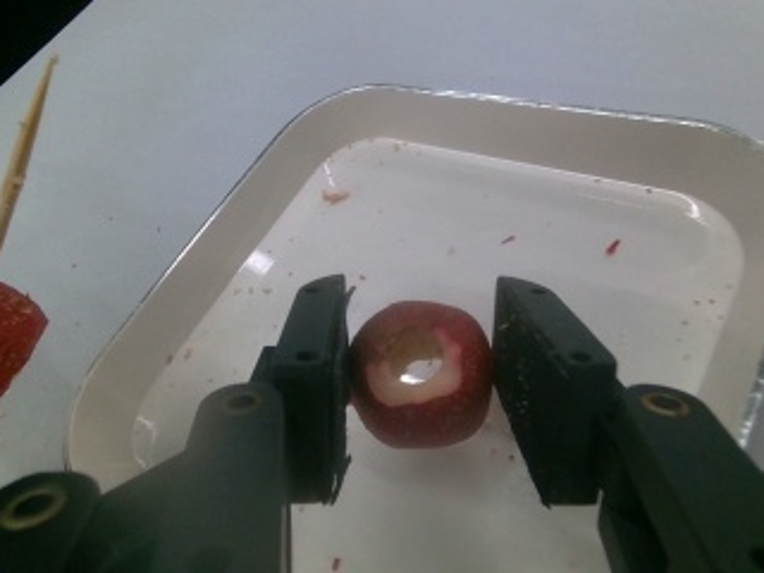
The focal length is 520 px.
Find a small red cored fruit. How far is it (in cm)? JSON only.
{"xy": [419, 347], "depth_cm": 9.0}
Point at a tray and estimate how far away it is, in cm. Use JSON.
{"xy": [426, 192], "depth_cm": 16.3}
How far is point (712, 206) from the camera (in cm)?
12.5
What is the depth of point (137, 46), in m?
0.323
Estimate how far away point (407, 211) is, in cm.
16.1
